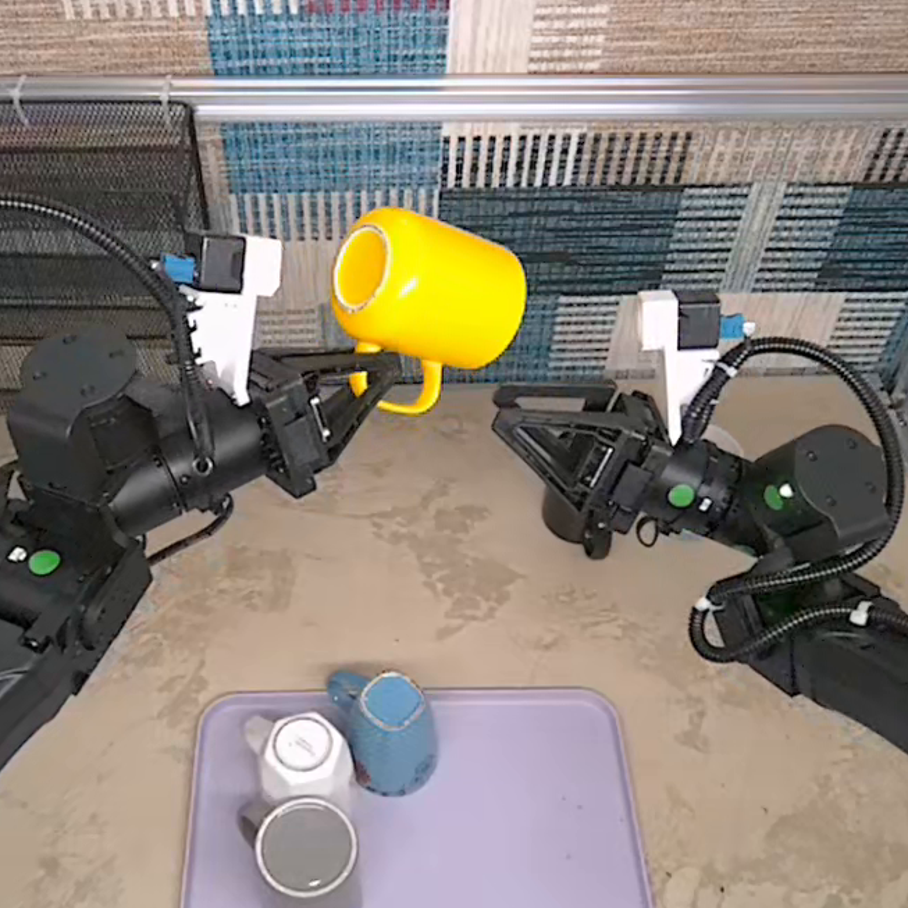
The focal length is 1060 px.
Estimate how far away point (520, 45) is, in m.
0.95
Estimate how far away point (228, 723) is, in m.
0.95
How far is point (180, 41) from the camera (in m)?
0.94
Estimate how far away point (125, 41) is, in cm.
93.6
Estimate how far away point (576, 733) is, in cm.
95.5
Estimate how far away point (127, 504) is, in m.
0.57
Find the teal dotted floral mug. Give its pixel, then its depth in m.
(388, 719), 0.853 m
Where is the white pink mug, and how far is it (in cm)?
(305, 752), 83.2 cm
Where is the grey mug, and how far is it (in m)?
(305, 848), 0.780 m
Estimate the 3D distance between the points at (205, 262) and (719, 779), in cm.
66.3
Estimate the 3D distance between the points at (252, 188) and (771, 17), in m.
0.51
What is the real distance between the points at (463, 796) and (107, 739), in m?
0.33
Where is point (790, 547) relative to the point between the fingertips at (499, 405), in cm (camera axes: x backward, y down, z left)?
4.7, 8.9, -16.8
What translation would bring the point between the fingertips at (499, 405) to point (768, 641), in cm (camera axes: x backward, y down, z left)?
4.4, 14.6, -15.6
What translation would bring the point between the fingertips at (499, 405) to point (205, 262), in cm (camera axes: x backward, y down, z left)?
11.8, -6.6, 17.2
